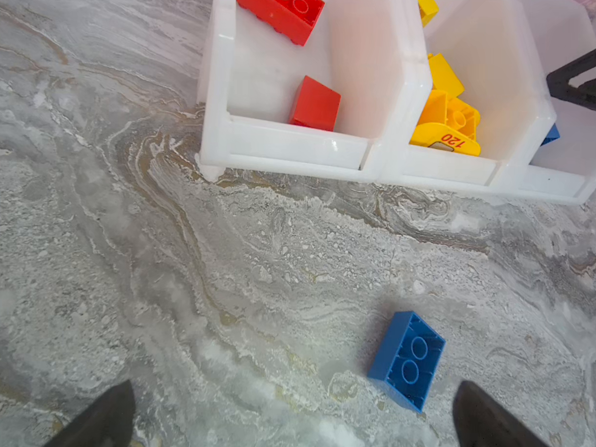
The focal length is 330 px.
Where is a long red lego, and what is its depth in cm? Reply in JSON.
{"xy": [283, 3], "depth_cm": 25.3}
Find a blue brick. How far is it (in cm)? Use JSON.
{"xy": [403, 367], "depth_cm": 20.9}
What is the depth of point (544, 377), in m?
0.282
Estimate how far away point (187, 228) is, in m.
0.203
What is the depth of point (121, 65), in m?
0.215
